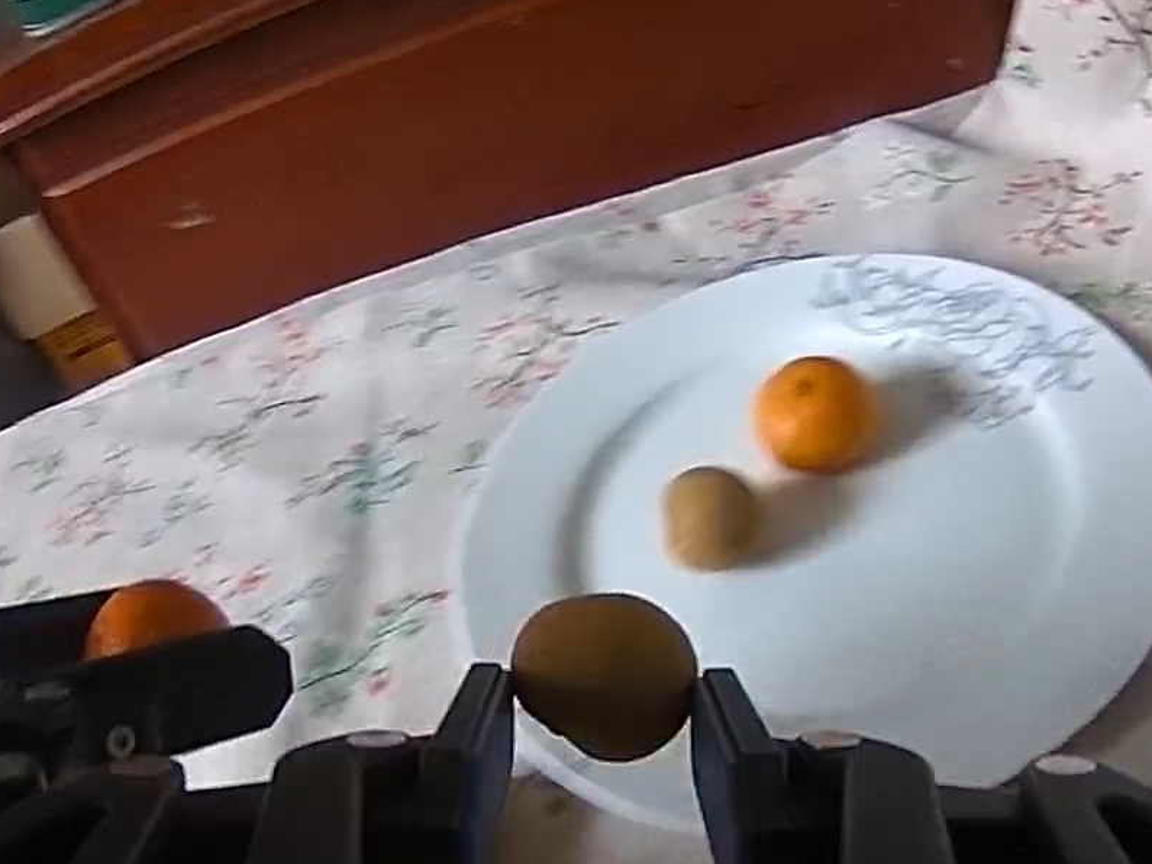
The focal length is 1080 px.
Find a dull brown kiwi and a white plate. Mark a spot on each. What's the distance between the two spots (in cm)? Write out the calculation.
Dull brown kiwi: at (606, 670), depth ~ 14.2 cm
White plate: at (960, 599), depth ~ 26.0 cm
Gap in the image plane ~ 9.1 cm
Depth gap = 26.0 - 14.2 = 11.8 cm
Straight-line distance = sqrt(gap in the image plane**2 + depth gap**2) = sqrt(9.1**2 + 11.8**2) = 14.9 cm
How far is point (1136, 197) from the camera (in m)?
0.345
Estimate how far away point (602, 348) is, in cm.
36.3
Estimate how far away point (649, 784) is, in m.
0.241
